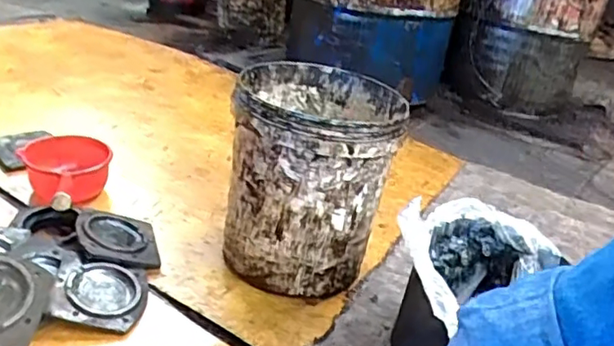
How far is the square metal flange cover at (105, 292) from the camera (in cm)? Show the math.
Edges: (53, 286), (145, 305)
Real span: about 15.9 cm
Apparent span = sqrt((145 - 53)^2 + (305 - 286)^2) = 94 px
Focal length: about 590 px
Distance = focal length * real span / apparent span = 590 * 15.9 / 94 = 99.8 cm
